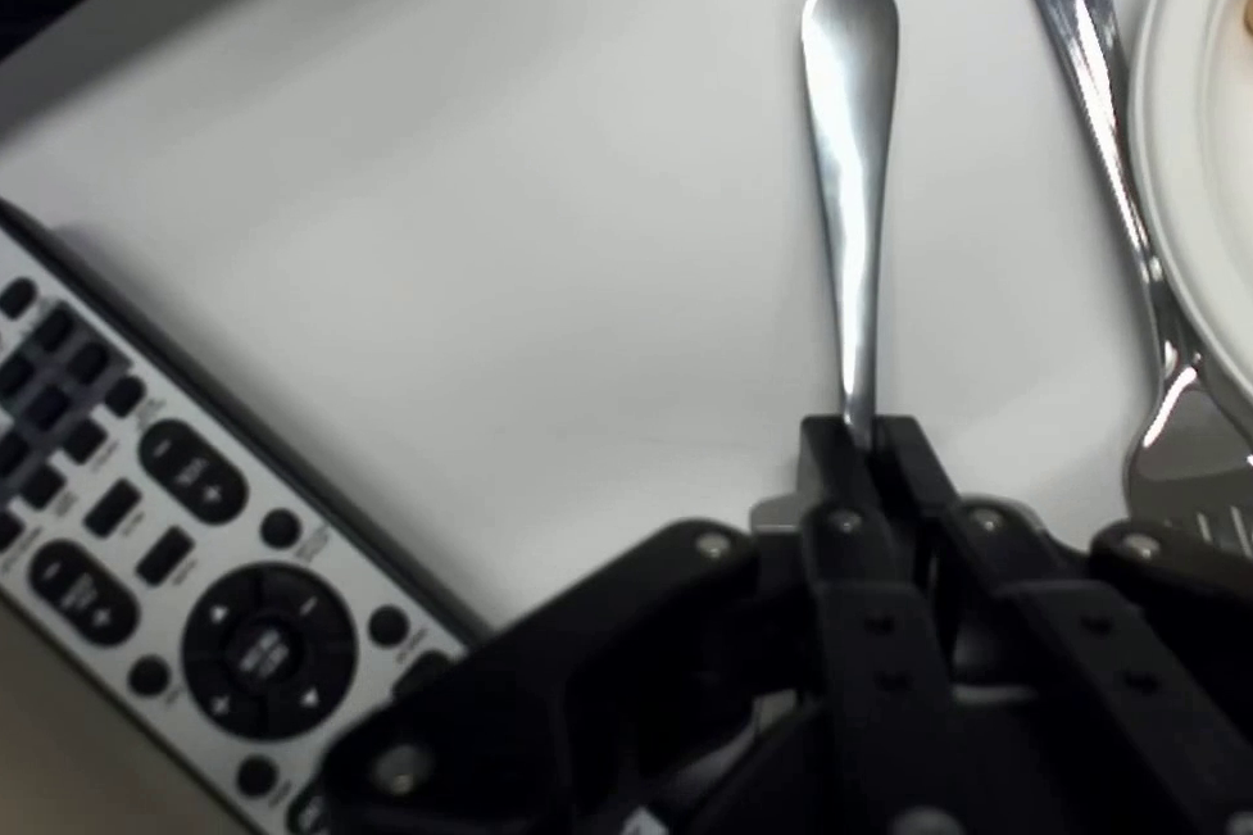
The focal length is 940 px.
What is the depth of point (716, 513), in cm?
18.4
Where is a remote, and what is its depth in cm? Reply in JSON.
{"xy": [155, 489], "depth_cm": 16.4}
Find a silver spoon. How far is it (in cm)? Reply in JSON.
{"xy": [854, 131], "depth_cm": 18.4}
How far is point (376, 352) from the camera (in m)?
0.187
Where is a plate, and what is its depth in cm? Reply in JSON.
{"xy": [1168, 155], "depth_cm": 17.3}
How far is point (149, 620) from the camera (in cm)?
16.2
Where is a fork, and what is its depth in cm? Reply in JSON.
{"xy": [1097, 104], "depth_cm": 18.5}
